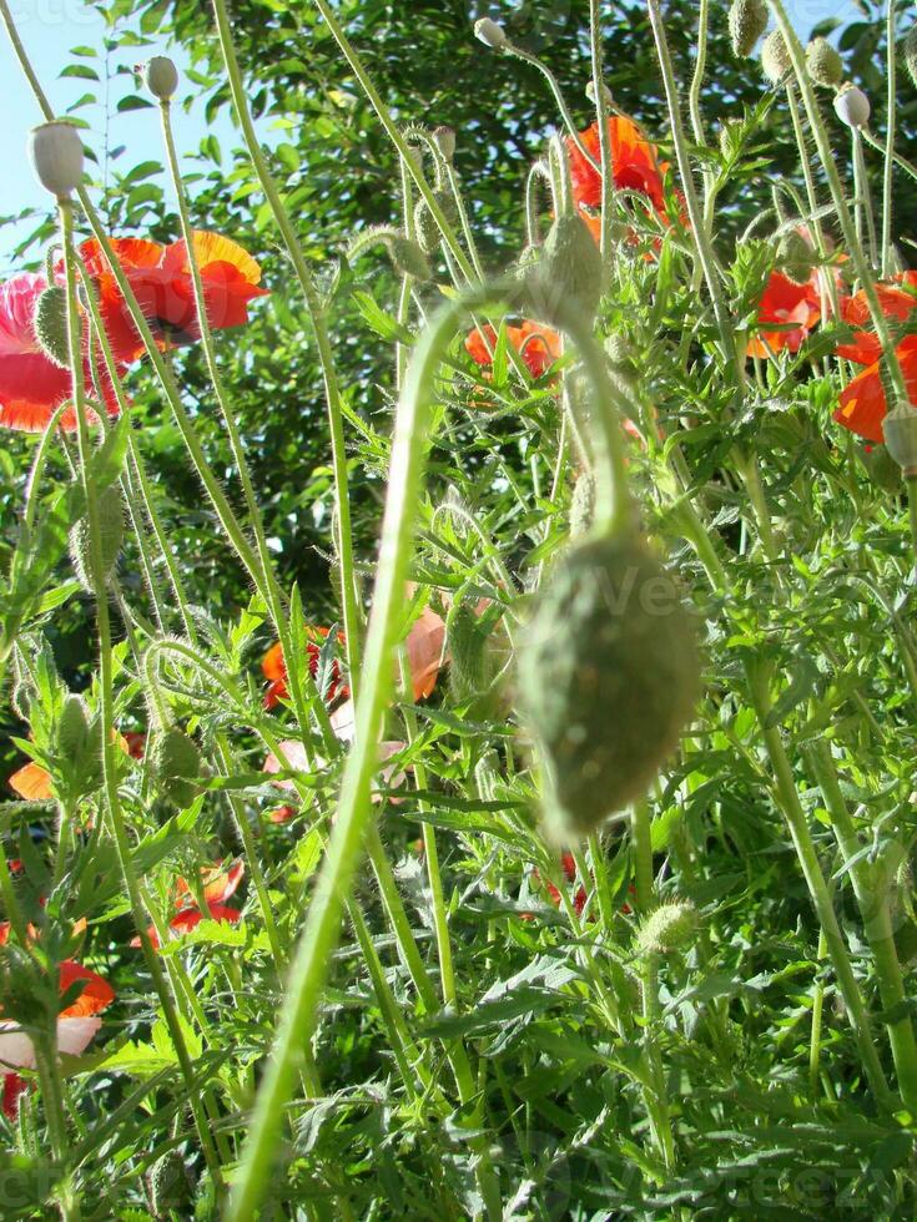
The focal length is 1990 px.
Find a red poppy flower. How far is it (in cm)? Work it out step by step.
Position in the image: (172, 289)
Opposite edges: (100, 294), (260, 279)
Span in pixels = √((260 − 100)² + (294 − 279)²) = 161 px
Real span ≈ 5.5 cm
Distance from the camera = focal length × real span / span in pixels = 1990 × 5.5 / 161 = 68.0 cm
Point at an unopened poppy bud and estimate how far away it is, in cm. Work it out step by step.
Position in the image: (53, 326)
Opposite edges: (49, 288), (61, 368)
Span in pixels = √((61 − 49)² + (368 − 288)²) = 81 px
Real span ≈ 2.4 cm
Distance from the camera = focal length × real span / span in pixels = 1990 × 2.4 / 81 = 59.0 cm
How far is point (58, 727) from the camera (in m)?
0.55
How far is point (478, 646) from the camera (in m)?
0.55
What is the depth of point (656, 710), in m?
0.36
